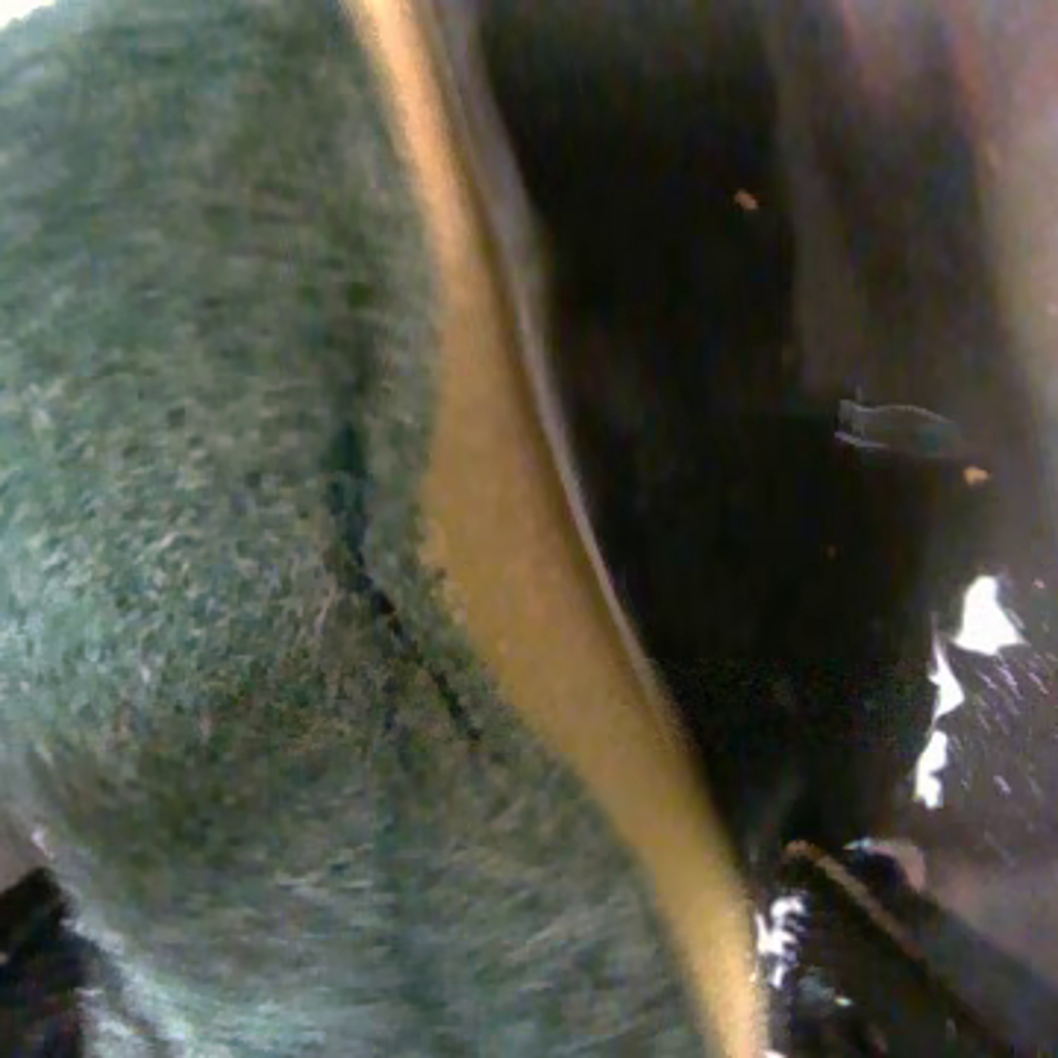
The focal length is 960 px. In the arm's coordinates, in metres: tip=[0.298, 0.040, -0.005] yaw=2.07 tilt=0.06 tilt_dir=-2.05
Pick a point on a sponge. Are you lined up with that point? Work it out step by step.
Sponge: at (119, 501)
Going straight down, the gripper lands at: (457, 862)
Error right in the picture ≈ -0.030 m
Error up in the picture ≈ 0.039 m
Picture right, in the arm's axes = (cos(yaw), sin(yaw)) = (cos(2.07), sin(2.07)) = (-0.479, 0.878)
Picture up, in the arm's axes = (-sin(yaw), cos(yaw)) = (-0.878, -0.479)
Move = error right × picture right + error up × picture up = -0.030 × (-0.479, 0.878) + 0.039 × (-0.878, -0.479) = (-0.020, -0.045) m
New position = tip + move = (0.298, 0.040) + (-0.020, -0.045) = (0.278, -0.005) m
Distance to move = √((-0.020)² + (-0.045)²) = 0.049 m
Lined up (within 0.02 m)? 0.049 ≥ 0.02, so no
